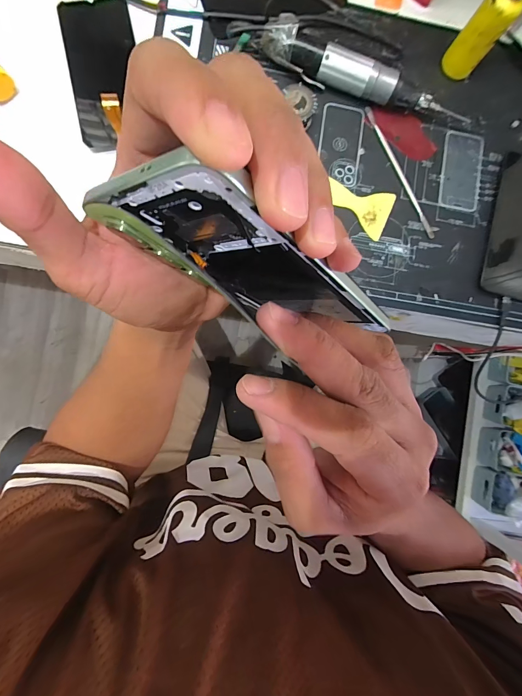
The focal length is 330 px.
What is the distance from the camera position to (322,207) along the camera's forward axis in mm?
111

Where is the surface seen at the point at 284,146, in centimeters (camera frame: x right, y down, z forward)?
(0.7, -5.6, 9.1)

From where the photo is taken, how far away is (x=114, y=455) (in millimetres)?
286

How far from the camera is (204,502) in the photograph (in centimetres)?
25.8

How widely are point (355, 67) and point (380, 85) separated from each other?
0.102 feet

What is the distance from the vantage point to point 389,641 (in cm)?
19.6

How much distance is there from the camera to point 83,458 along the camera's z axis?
273 millimetres

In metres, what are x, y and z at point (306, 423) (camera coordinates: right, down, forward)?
(0.018, 0.030, 0.129)

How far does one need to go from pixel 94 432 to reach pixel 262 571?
166 mm

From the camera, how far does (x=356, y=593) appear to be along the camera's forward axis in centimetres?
22.6

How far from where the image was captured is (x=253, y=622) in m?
0.17

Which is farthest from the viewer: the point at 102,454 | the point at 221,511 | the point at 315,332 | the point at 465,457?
the point at 465,457

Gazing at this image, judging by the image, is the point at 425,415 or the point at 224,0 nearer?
the point at 224,0

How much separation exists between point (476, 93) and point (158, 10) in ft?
1.18

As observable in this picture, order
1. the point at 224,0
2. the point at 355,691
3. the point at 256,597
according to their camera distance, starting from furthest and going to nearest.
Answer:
the point at 224,0
the point at 256,597
the point at 355,691

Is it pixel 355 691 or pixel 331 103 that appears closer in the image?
pixel 355 691

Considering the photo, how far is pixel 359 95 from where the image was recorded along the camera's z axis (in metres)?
0.35

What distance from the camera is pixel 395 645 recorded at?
0.635 feet

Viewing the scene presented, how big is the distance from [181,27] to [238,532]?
0.48 m

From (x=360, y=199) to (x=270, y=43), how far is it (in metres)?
0.18

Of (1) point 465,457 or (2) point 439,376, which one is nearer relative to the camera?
(1) point 465,457

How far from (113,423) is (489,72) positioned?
54.3 cm

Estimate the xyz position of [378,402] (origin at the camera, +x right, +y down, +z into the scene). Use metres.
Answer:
(0.050, 0.023, 0.140)
